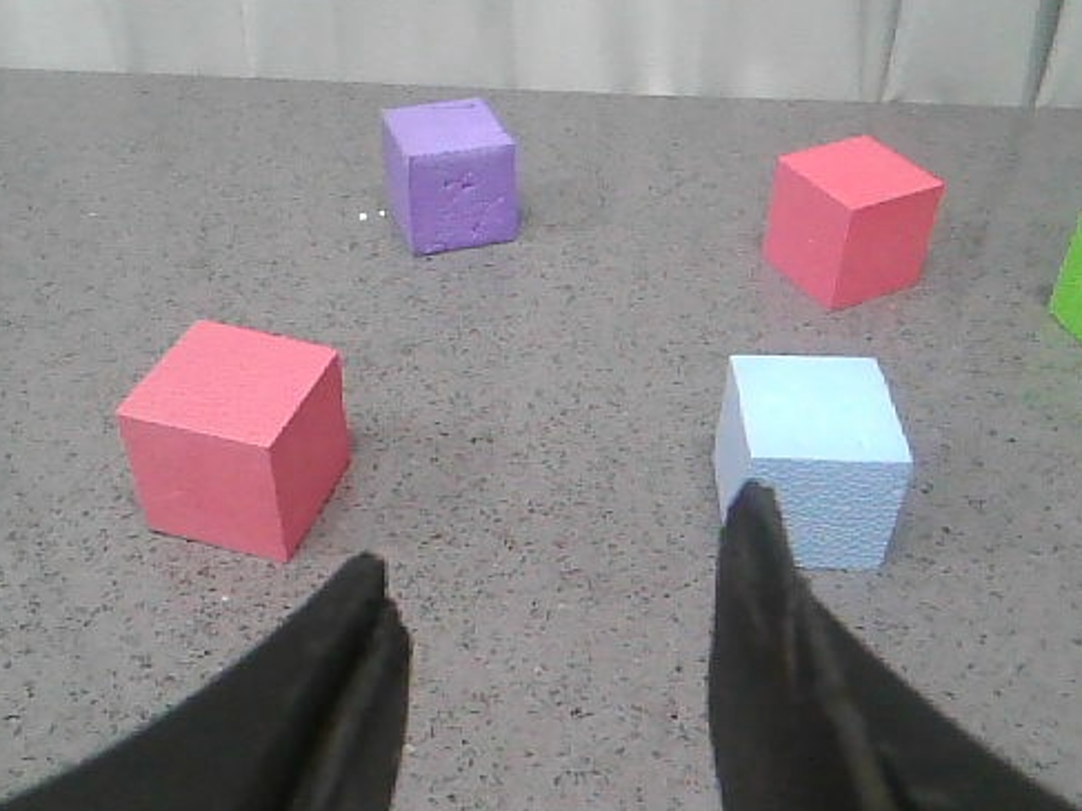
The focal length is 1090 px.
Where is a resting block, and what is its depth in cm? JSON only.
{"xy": [234, 432], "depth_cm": 38.8}
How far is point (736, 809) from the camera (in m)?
0.113
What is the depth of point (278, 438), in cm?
38.9
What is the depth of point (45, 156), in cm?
67.1
